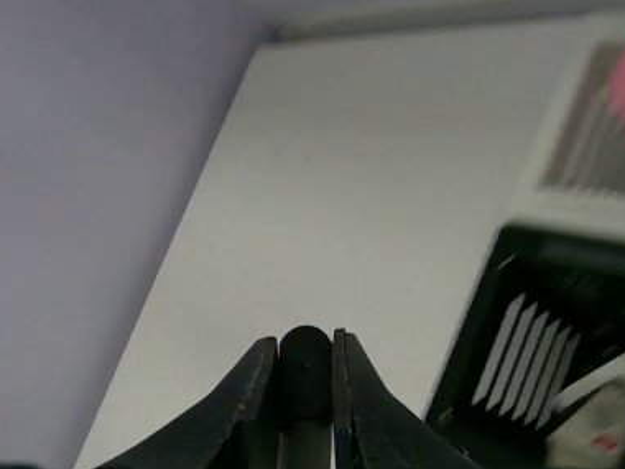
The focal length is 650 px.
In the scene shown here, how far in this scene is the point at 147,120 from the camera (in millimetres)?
735

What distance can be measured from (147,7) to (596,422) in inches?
24.68

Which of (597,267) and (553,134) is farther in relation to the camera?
(553,134)

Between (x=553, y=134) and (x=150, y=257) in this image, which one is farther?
(x=150, y=257)

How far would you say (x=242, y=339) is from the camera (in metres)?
0.589

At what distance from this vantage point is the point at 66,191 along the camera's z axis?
69.4 centimetres

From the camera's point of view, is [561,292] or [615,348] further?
[615,348]

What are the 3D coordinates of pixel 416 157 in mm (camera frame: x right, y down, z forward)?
(84, -62, 525)

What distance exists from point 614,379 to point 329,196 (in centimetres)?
32.6

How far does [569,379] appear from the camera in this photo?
12.81 inches

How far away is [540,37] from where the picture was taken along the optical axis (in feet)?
1.587

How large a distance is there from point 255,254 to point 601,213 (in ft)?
1.340

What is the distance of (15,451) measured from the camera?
27.59 inches

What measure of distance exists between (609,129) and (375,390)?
0.249 metres

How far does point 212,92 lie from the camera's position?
2.556ft

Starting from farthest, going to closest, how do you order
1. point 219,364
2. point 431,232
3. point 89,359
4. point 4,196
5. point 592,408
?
1. point 89,359
2. point 4,196
3. point 219,364
4. point 431,232
5. point 592,408

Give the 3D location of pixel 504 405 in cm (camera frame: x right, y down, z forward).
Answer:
(8.9, 7.9, 29.5)

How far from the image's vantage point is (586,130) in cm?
29.5

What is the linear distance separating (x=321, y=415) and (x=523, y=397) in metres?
0.200

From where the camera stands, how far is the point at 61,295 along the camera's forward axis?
70.7cm

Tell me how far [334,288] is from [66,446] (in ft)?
1.353

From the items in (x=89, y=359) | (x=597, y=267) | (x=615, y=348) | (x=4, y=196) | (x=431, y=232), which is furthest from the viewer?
(x=89, y=359)

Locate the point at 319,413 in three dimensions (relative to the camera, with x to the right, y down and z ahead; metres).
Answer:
(0.002, 0.038, 0.136)
